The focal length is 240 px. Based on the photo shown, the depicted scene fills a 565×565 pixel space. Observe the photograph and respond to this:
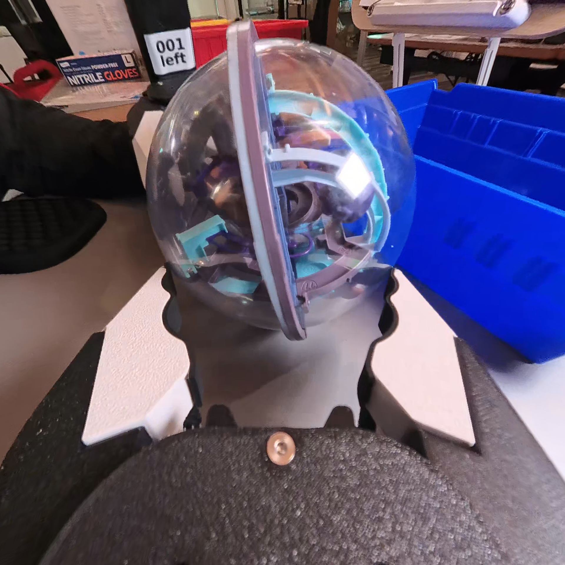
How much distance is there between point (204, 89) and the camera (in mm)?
96

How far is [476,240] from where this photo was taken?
0.158 meters

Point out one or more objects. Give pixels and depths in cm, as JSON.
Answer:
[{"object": "pale bench", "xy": [61, 308], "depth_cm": 22.2}, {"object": "printed glove box", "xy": [99, 71], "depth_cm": 73.3}]

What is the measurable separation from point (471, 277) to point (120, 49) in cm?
127.5

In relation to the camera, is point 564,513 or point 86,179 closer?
point 564,513

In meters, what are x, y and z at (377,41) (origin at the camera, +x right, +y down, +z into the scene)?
(0.650, -1.648, 1.618)

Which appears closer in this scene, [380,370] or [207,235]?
[380,370]

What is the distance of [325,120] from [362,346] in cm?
15.1

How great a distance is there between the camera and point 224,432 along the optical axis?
0.052 m

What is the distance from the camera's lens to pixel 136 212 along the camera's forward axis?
0.325 metres

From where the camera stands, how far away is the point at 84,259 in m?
0.266

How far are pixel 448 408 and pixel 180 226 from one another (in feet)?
0.371

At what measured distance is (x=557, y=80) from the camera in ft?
4.283

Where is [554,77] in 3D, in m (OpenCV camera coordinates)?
(1.491, -1.125, 1.301)

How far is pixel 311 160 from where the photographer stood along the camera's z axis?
0.085 m

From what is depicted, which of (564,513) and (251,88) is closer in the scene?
(564,513)

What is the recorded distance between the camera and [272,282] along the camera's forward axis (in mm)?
87

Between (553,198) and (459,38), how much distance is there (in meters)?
1.862
